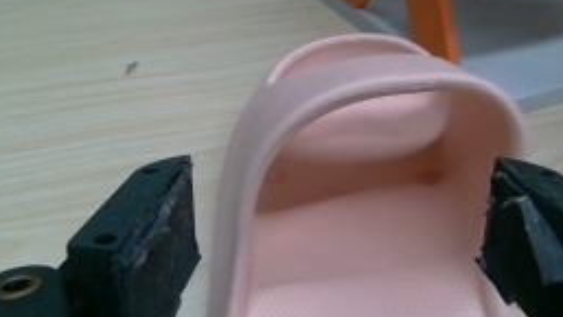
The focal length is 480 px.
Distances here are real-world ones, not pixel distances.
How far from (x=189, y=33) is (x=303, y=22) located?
0.279 feet

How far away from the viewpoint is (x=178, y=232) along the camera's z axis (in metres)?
0.090

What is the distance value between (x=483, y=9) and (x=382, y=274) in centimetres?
28.1

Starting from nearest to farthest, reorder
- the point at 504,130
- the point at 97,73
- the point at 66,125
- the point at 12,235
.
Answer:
the point at 504,130
the point at 12,235
the point at 66,125
the point at 97,73

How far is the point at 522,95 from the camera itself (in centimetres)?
27.3

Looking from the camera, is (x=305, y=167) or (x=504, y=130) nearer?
(x=504, y=130)

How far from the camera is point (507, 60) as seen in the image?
0.308m

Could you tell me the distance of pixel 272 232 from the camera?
191 millimetres

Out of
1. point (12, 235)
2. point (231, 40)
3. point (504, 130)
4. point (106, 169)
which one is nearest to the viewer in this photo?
point (504, 130)

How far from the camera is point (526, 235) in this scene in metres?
0.080

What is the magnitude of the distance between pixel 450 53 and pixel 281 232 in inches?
6.26

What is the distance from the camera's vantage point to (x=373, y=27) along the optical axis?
13.29 inches

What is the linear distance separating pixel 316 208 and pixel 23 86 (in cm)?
19.0

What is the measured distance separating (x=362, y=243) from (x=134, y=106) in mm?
150

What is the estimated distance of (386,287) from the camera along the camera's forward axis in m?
0.174

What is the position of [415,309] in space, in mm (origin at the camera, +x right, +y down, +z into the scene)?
(48, 54, 167)

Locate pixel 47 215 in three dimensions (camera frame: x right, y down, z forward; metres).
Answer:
(-0.097, 0.024, 0.200)

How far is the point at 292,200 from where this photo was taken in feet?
0.649

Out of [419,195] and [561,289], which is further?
[419,195]

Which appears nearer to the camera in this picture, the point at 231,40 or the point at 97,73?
the point at 97,73

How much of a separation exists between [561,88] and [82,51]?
0.983 ft

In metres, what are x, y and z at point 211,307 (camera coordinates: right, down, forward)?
(-0.023, 0.050, 0.161)

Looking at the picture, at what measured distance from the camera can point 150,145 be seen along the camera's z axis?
0.238 meters
